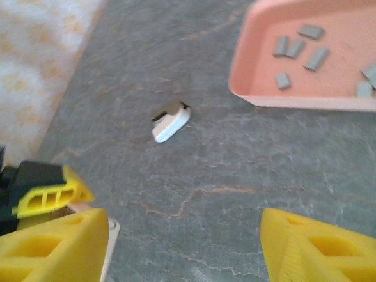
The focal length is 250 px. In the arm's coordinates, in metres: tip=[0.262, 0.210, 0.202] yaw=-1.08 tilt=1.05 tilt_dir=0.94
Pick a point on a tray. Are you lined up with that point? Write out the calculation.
Tray: pixel (277, 99)
Going straight down, the gripper lands at: (309, 233)
Offset right in the image ≈ 0.004 m
Offset up in the image ≈ 0.122 m
Image right, in the arm's axes = (cos(yaw), sin(yaw)) = (cos(-1.08), sin(-1.08)) = (0.471, -0.882)
Image up, in the arm's axes = (-sin(yaw), cos(yaw)) = (0.882, 0.471)
Move = offset right × image right + offset up × image up = 0.004 × (0.471, -0.882) + 0.122 × (0.882, 0.471) = (0.109, 0.054) m
Target = tip + move = (0.262, 0.210) + (0.109, 0.054) = (0.371, 0.264) m
Distance to move = √(0.109² + 0.054²) = 0.122 m
Lined up (within 0.02 m)? 0.122 ≥ 0.02, so no
